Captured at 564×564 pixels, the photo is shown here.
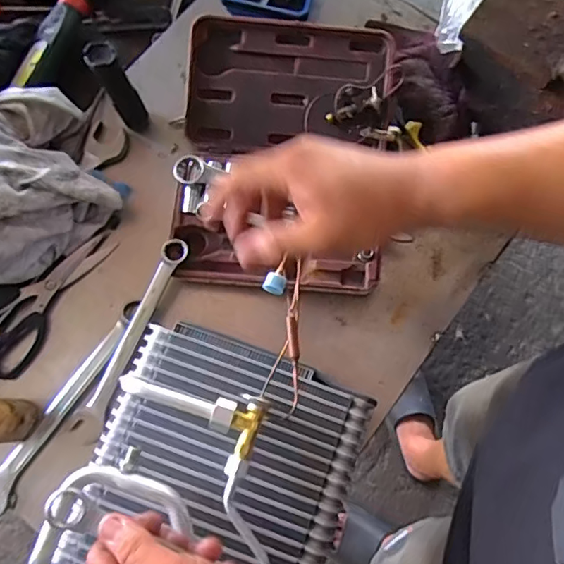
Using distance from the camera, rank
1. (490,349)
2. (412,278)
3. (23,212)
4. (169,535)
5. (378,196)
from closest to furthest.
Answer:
(378,196)
(169,535)
(23,212)
(412,278)
(490,349)

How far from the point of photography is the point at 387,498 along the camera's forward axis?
4.165 feet

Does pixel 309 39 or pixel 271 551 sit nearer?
pixel 271 551

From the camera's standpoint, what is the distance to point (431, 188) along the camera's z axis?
34.0 centimetres

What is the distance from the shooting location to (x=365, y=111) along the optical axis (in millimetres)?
591

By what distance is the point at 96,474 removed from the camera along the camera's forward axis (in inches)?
16.97

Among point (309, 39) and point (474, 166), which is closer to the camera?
point (474, 166)

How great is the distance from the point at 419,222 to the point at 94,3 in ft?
1.872

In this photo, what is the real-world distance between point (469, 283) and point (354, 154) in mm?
308

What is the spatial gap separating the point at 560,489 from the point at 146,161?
1.770 feet

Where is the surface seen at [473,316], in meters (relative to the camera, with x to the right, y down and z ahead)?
(0.500, 0.089, 1.347)

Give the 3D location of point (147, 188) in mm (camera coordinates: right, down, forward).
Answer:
(-157, -110, 625)

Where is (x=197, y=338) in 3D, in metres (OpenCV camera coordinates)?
(-0.079, 0.053, 0.503)

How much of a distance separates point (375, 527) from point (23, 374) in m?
0.932

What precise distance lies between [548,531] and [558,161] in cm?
22.2

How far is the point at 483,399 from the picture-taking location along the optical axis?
73.0 centimetres

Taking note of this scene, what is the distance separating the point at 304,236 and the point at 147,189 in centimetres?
33.2

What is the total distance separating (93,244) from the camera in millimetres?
614

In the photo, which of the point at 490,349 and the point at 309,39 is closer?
the point at 309,39

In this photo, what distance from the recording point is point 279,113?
0.618 metres

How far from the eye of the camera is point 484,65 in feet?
1.786

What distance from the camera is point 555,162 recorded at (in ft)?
1.073

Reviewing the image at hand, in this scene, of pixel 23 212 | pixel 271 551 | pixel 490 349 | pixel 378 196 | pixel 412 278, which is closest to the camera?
pixel 378 196
